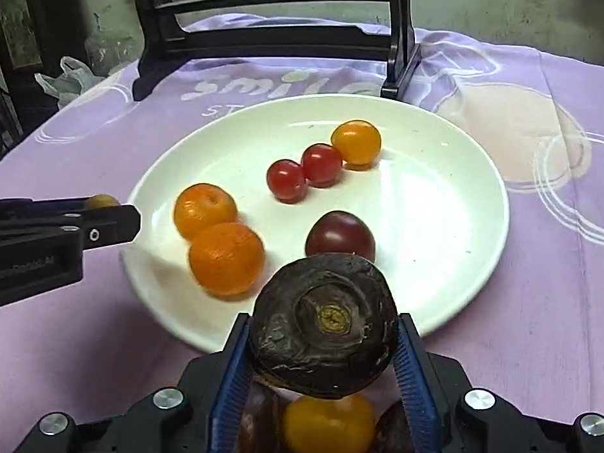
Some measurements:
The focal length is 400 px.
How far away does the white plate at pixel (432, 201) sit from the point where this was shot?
approx. 0.273 metres
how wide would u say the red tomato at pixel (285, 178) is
approx. 0.028 metres
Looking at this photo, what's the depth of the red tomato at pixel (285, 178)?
approx. 0.273 metres
